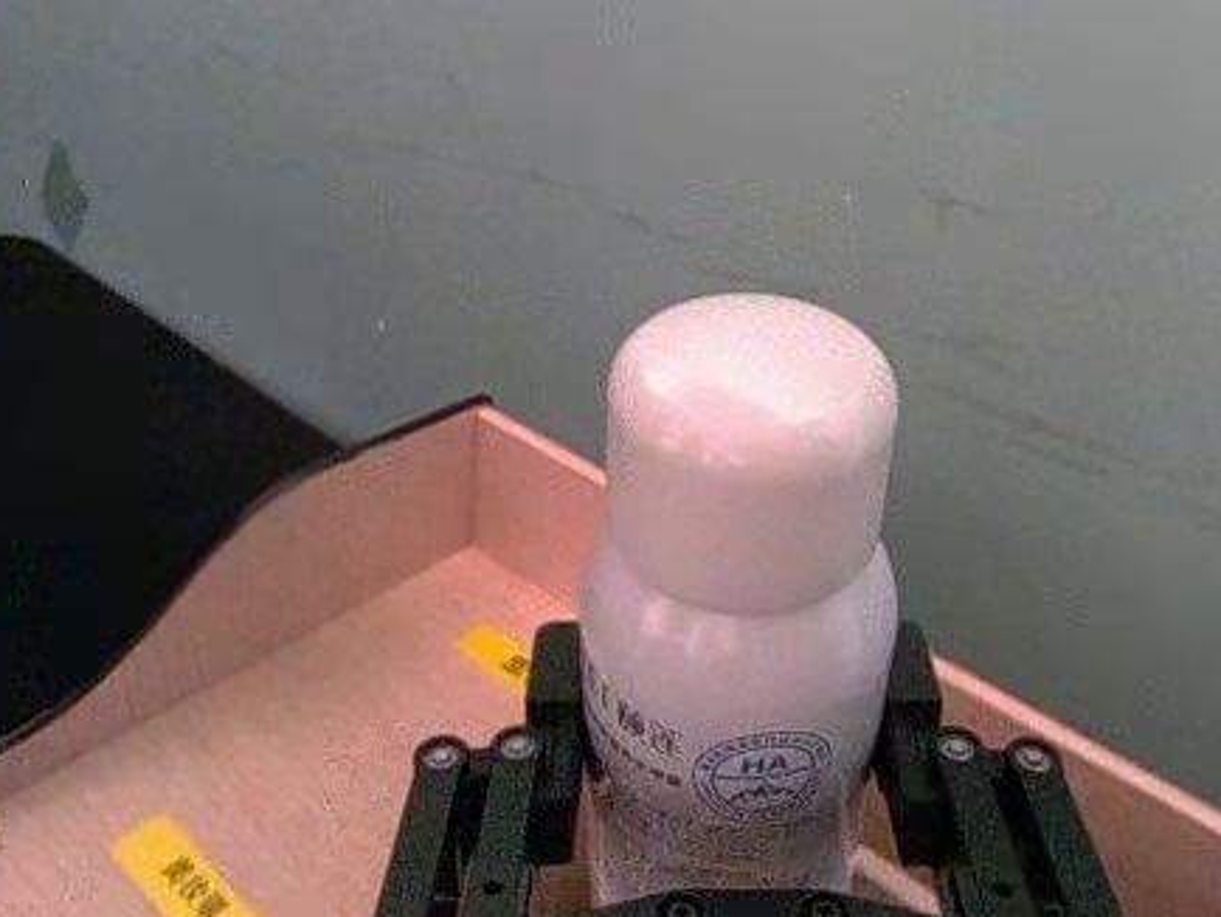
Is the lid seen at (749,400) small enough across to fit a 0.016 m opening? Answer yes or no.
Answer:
no
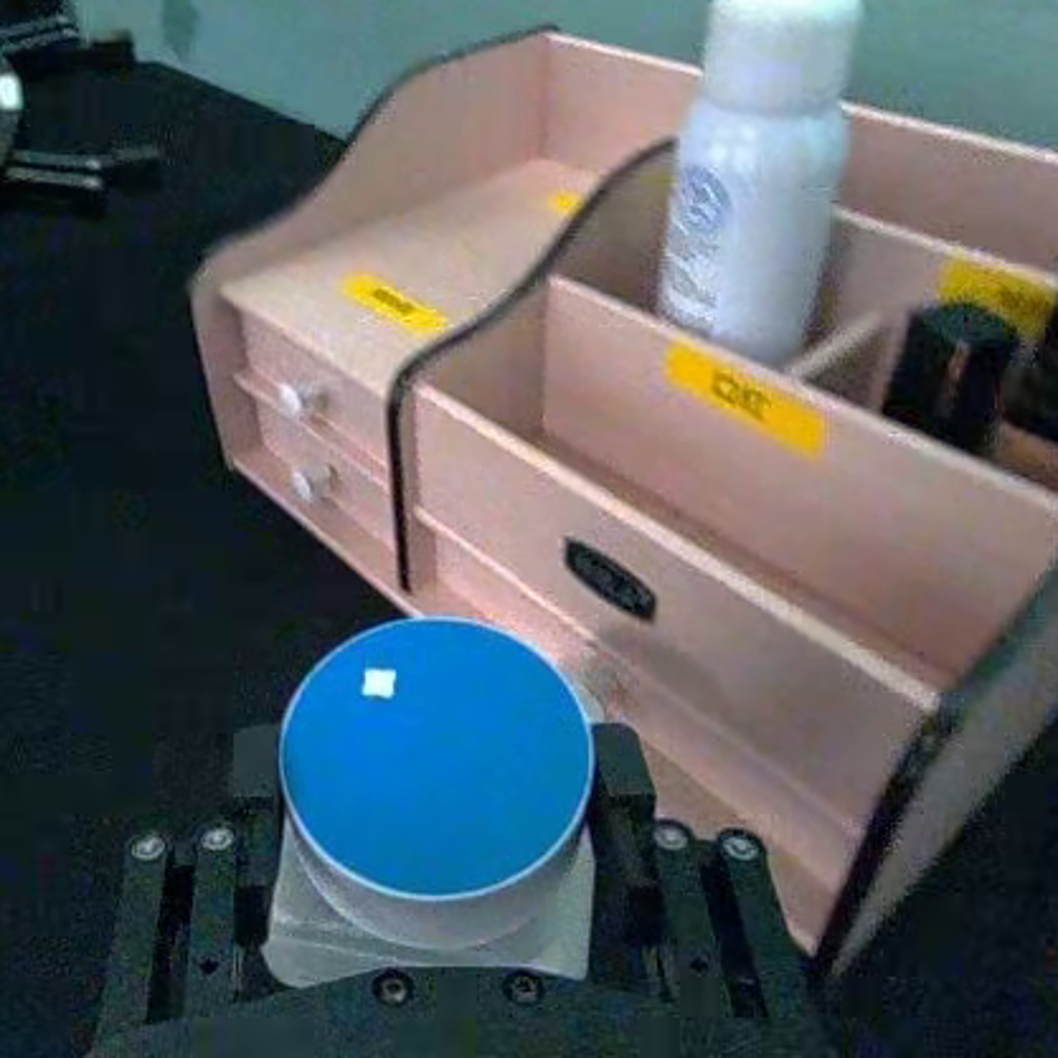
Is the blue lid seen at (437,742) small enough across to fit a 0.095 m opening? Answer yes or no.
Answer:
yes
